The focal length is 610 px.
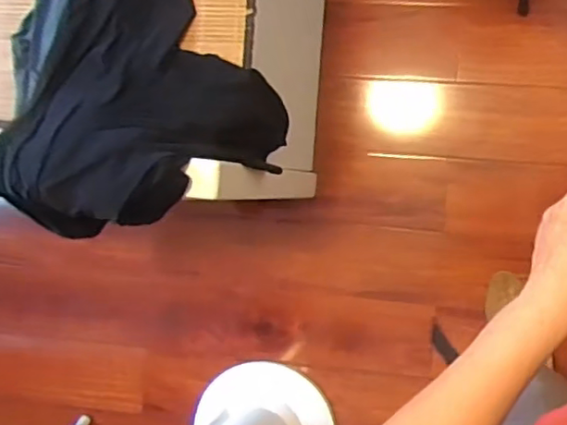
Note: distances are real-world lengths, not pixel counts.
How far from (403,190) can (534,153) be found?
10.66 inches

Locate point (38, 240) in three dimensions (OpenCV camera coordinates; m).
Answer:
(-0.523, 0.063, 1.478)

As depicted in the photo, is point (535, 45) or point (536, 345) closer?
point (536, 345)

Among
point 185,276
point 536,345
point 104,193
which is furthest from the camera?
point 185,276

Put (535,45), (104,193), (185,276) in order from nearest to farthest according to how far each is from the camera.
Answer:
(104,193) → (535,45) → (185,276)

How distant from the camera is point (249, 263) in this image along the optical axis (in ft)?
4.491

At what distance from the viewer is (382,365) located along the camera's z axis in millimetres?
1305

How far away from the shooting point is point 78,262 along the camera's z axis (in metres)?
1.588

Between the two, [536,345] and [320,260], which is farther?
[320,260]

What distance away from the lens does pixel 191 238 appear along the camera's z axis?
1344 mm

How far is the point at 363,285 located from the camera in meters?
1.222

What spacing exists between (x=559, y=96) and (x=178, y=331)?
37.35 inches

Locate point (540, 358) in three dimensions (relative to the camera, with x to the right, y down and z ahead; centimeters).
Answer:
(15.9, 9.1, 35.8)

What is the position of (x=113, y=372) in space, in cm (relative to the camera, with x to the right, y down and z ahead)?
(-34.2, 33.6, 137.1)

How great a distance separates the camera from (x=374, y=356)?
1.306 m

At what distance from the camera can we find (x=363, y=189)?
4.018 feet

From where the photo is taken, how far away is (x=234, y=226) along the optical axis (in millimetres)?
1338

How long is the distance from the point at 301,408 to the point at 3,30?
83.1cm

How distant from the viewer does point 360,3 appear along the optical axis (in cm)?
121.1

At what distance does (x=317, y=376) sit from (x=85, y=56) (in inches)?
30.10

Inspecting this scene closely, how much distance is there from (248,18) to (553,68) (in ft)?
2.150

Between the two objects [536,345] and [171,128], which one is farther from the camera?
[171,128]

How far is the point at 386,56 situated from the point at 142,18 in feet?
1.690
